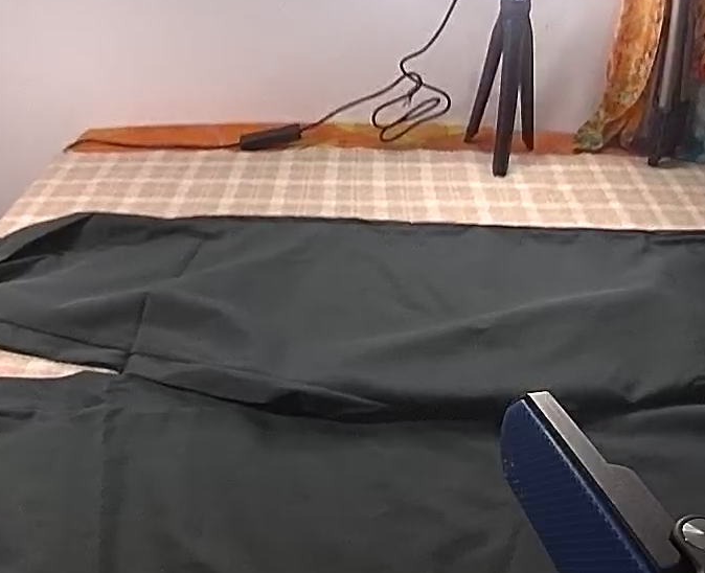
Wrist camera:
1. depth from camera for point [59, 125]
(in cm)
70.9 cm
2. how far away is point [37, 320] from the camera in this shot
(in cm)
40.5 cm
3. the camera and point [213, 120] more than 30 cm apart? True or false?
true
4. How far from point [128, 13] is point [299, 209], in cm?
30.1 cm
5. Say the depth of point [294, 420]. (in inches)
13.9 in
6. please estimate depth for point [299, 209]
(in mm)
571 mm
